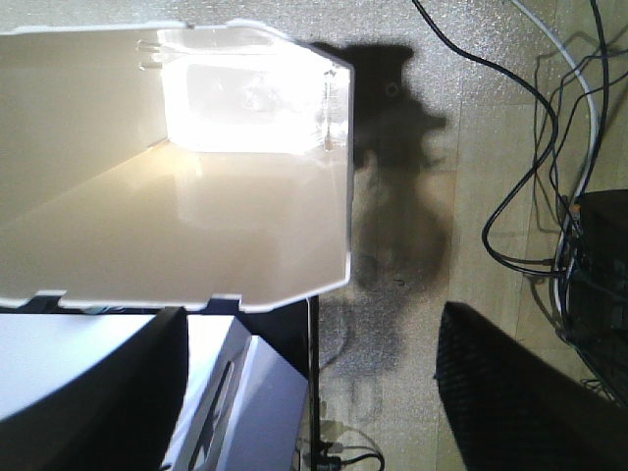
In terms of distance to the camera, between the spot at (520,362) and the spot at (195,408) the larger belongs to the spot at (195,408).
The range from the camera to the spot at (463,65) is 781 mm.
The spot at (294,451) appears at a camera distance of 649 mm.
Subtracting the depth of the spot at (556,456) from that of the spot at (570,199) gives 781 mm.
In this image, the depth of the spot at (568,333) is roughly 857 mm.
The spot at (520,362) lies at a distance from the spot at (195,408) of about 482 mm.
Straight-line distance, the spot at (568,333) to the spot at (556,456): 909 mm.
